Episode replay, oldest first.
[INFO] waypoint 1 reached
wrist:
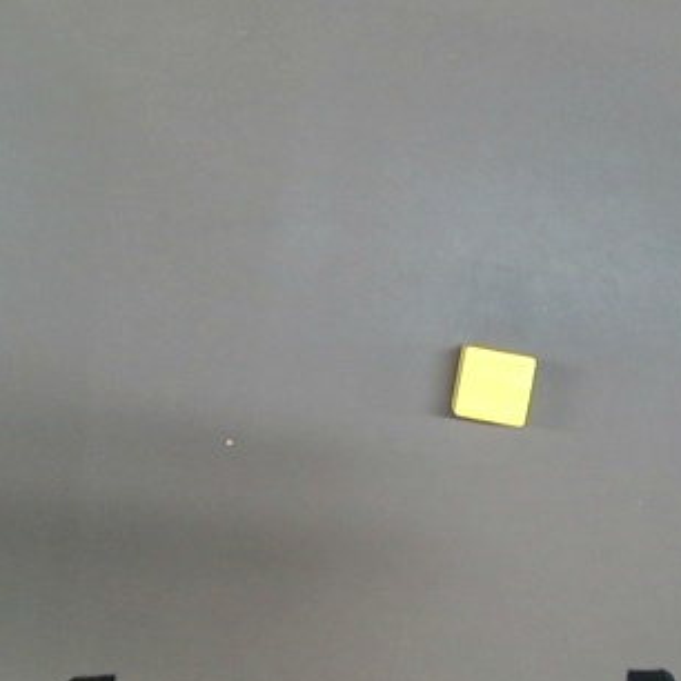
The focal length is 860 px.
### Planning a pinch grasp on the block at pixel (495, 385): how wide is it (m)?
From the image, the width of the block at pixel (495, 385) is estimated at 0.058 meters.

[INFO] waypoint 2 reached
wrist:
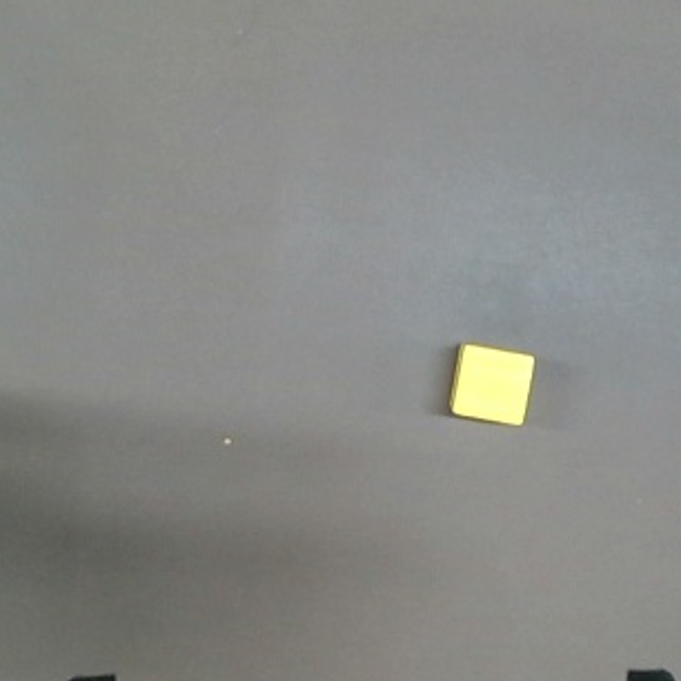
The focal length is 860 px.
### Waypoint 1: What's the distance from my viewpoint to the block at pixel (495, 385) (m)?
Seen from the camera, the block at pixel (495, 385) lies at a depth of 0.596 meters.

